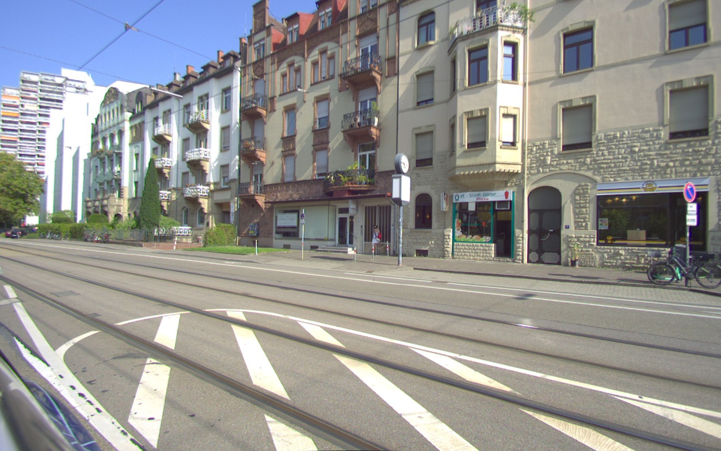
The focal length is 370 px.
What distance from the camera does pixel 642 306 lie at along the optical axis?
8.81m

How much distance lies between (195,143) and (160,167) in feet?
19.9

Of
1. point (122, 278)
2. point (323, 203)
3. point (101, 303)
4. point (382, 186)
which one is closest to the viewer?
point (101, 303)

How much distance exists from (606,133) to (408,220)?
33.9ft

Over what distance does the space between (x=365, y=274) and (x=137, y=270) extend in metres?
8.83

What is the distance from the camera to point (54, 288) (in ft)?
30.2

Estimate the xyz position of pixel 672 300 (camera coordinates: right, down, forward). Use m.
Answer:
(8.42, 1.97, 9.92)

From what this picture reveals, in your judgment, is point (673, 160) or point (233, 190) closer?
point (673, 160)

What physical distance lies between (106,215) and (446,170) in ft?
164

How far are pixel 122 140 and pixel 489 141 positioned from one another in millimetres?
48299

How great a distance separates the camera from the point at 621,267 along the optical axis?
1548 centimetres

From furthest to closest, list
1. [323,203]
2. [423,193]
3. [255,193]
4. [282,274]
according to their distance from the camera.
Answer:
[255,193]
[323,203]
[423,193]
[282,274]

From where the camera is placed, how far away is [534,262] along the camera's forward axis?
1797 cm

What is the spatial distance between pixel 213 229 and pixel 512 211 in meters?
22.9

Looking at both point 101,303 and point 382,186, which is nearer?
point 101,303

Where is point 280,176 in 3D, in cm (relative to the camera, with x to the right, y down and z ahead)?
(-585, -362, 2943)

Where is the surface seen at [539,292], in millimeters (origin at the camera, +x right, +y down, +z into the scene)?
(5443, 1972, 11055)

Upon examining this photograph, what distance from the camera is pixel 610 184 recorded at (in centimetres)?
1587

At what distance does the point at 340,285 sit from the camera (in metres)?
11.2

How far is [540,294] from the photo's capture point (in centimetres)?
1075

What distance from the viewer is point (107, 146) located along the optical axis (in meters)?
52.5

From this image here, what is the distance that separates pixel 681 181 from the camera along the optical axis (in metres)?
14.5

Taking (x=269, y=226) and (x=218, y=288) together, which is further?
(x=269, y=226)
